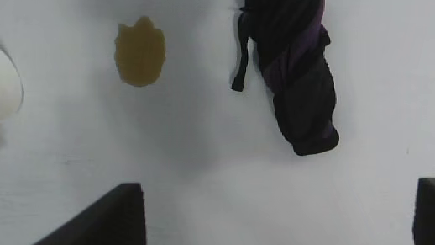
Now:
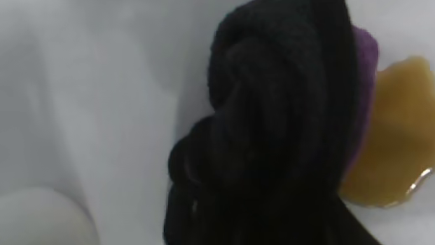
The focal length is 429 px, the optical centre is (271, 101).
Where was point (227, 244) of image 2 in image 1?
on the gripper
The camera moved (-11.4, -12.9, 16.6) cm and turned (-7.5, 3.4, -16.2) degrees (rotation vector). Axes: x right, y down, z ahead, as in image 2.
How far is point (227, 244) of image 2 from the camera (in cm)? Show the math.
Same point in image 1: it moves with the camera, so can't triangulate
Estimated depth ≈ 8.5 cm
